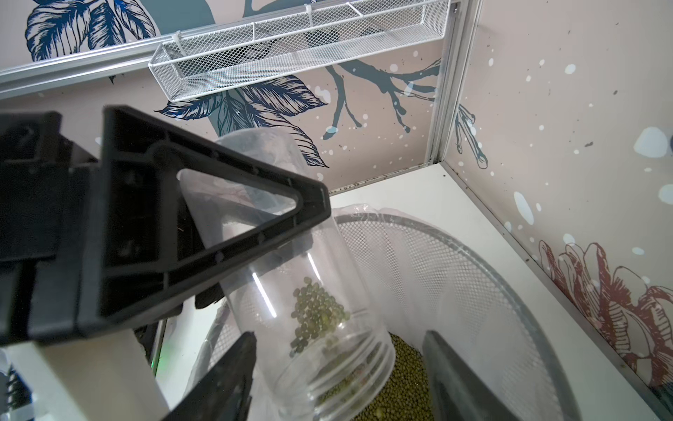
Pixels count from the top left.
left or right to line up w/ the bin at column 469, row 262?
Right
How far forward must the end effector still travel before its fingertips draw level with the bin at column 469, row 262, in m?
0.091 meters
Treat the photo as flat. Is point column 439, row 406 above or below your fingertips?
Below
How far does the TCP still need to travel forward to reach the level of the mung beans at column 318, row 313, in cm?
0.8 centimeters
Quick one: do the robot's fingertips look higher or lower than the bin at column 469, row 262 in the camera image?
Lower
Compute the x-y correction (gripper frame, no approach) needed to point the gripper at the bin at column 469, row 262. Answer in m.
0.106 meters to the right and 0.034 meters down
